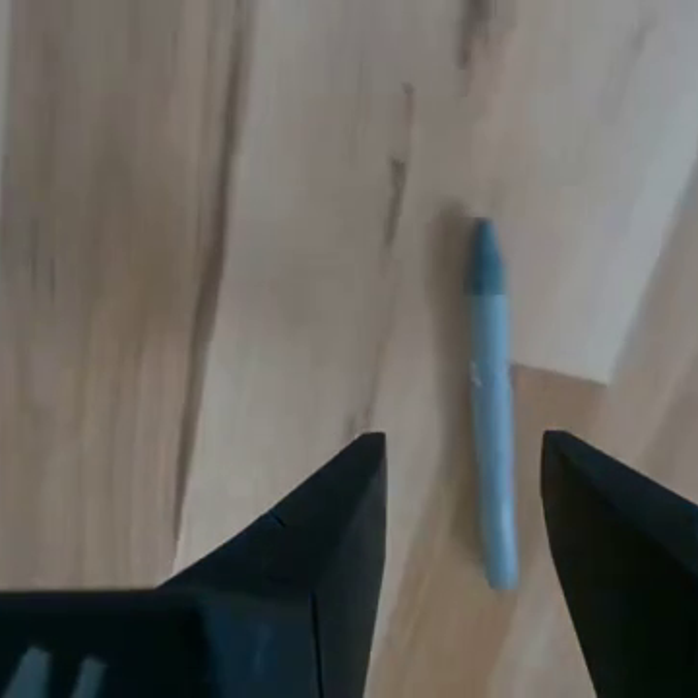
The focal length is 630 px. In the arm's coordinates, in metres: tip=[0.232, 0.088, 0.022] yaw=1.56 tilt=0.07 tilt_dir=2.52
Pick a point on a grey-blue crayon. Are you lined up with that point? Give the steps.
Grey-blue crayon: at (485, 278)
Where the gripper would land: (455, 390)
Error right in the image ≈ 0.006 m
Error up in the image ≈ 0.025 m
Image right, in the arm's axes = (cos(yaw), sin(yaw)) = (cos(1.56), sin(1.56)) = (0.011, 1.000)
Image up, in the arm's axes = (-sin(yaw), cos(yaw)) = (-1.000, 0.011)
Move = error right × image right + error up × image up = 0.006 × (0.011, 1.000) + 0.025 × (-1.000, 0.011) = (-0.025, 0.006) m
Goal = tip + move = (0.232, 0.088) + (-0.025, 0.006) = (0.207, 0.094) m
Length of the move = √((-0.025)² + 0.006²) = 0.026 m
Lined up (within 0.02 m)? 0.026 ≥ 0.02, so no
